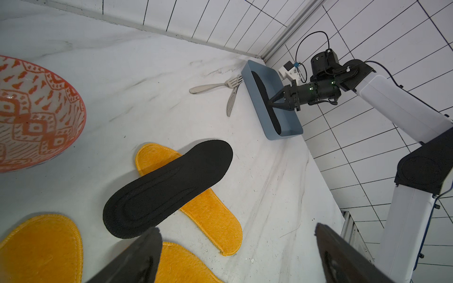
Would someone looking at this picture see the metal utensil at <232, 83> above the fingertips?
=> Yes
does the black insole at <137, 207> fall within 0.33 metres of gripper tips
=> Yes
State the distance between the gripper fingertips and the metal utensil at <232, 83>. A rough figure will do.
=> Approximately 0.45 metres
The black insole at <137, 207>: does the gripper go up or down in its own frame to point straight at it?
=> Down
